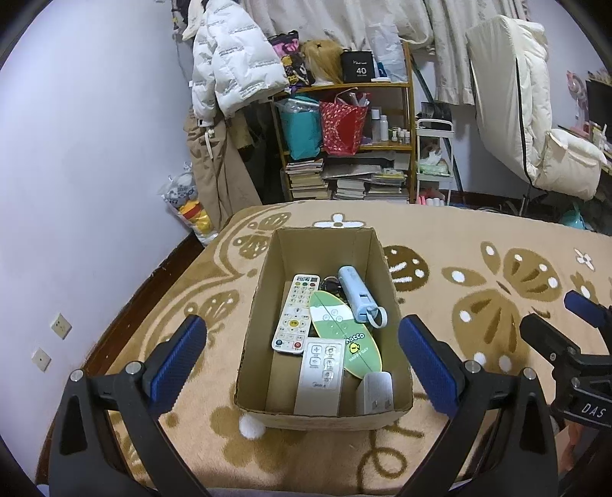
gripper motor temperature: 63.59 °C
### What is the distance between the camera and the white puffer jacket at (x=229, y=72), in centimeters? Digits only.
65.6

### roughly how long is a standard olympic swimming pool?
50 metres

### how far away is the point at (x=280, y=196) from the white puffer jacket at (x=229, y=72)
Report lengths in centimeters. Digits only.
77.1

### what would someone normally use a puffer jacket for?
keeping warm in cold weather

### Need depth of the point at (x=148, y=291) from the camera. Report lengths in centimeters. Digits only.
105.2

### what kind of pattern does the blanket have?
it has big brown flowers and swirls on a tan background.

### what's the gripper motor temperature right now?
the gripper motor is at 63.59 °C.

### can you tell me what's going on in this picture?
a cardboard box holding remotes and a few other small items sits on a tan flower-patterned blanket, with gripper arms around it and a cluttered shelf behind.

